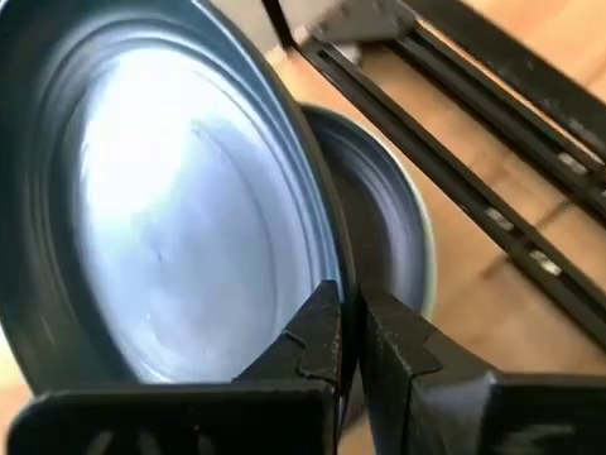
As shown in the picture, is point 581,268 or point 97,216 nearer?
point 97,216

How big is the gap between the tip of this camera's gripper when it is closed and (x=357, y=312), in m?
0.018

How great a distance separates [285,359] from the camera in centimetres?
6.4

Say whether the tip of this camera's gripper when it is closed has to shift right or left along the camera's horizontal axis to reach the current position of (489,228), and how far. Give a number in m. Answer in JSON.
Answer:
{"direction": "right", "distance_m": 0.104}

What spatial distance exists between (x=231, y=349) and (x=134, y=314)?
0.178 ft

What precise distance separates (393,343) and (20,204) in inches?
7.45

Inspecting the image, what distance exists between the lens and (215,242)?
5.59 inches

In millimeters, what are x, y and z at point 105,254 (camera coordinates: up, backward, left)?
(-12, -178, 86)

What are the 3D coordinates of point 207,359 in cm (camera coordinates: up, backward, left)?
(-4.9, -15.2, 3.5)

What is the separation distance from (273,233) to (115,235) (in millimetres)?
84

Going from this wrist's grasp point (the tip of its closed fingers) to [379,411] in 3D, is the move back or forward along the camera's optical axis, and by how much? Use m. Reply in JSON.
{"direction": "back", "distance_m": 0.031}

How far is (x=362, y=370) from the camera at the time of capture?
0.290 ft

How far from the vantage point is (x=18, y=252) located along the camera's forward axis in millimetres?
189

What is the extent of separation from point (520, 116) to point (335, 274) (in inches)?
9.08

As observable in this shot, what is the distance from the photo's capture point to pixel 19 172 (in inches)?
7.26

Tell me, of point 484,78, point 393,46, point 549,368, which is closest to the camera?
point 549,368

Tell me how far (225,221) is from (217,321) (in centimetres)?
3.7

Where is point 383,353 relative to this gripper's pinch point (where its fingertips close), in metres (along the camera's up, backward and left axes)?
(-0.004, 0.034, -0.002)

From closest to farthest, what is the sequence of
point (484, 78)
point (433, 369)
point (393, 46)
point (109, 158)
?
point (433, 369) → point (109, 158) → point (484, 78) → point (393, 46)

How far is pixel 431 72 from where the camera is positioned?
0.985 feet

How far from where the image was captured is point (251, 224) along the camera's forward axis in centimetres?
13.1

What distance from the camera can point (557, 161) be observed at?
25.5cm

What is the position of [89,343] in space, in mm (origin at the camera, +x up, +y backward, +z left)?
(-52, -185, 97)

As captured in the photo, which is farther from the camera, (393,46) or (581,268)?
(393,46)

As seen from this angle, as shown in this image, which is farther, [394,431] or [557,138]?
[557,138]

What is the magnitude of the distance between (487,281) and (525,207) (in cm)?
5.4

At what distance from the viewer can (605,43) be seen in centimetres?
28.4
